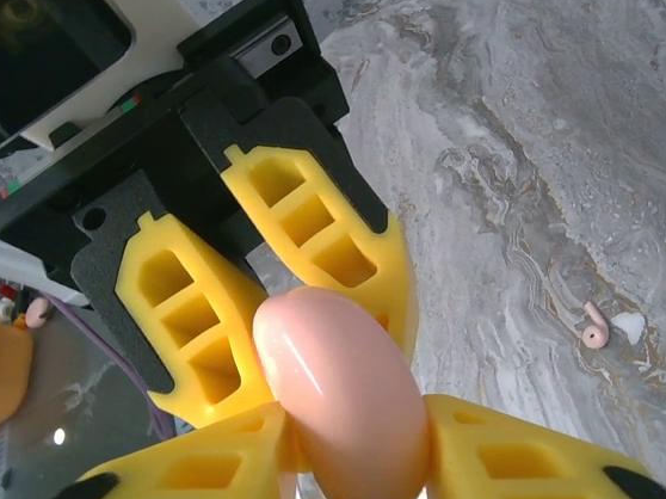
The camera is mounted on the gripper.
1. Tell me the distance from the camera to point [466, 462]. Give it in m.
0.065
2. Tell me the distance from the camera to the table near [531, 135]. Give it in m.
0.401
3. Tell me the distance from the camera to point [443, 102]. Give it in m.
0.474
4. Tell me the distance from the camera to the white scrap near [628, 325]. Give it in m.
0.305
5. Tell me the distance from the camera to point [183, 54]. Give it in m.
0.134
6. Tell me the distance from the camera to point [53, 417]. Give it in m.
0.675
7. Ranking point [390, 272] and point [235, 439] by distance from the camera, which comes out farther?
point [390, 272]
